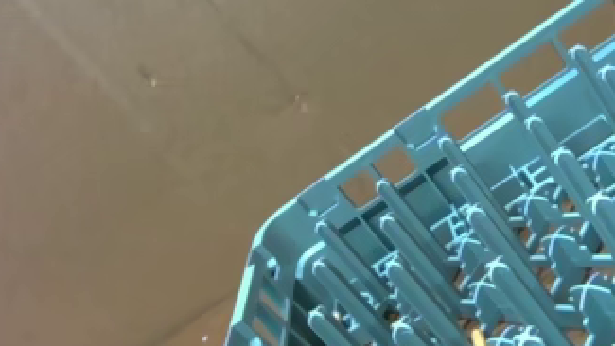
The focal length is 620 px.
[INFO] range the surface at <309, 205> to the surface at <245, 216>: 20.4 cm
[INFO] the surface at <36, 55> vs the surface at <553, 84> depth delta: 20.2 cm
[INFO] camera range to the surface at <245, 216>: 68.7 cm
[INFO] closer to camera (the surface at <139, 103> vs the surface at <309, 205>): the surface at <309, 205>
